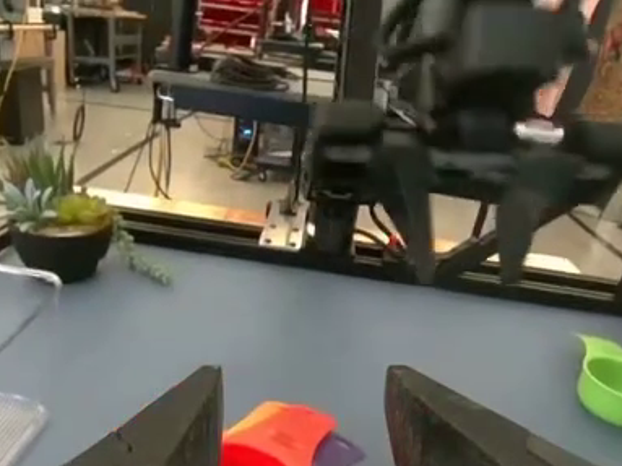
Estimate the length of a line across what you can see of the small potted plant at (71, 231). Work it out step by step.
True size ≈ 9.4 cm
Edge pixels: (30, 266), (105, 203)
Size in the image = sqrt((105 - 30)^2 + (266 - 203)^2) = 98 px
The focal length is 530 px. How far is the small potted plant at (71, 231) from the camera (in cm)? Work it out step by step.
Depth = focal length * true size / size in the image = 530 * 9.4 / 98 = 50.8 cm
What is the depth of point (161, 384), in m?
0.410
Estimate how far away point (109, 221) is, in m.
0.527
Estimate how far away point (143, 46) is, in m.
5.151
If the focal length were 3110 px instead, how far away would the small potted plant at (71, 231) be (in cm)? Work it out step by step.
Depth = focal length * true size / size in the image = 3110 * 9.4 / 98 = 298.3 cm
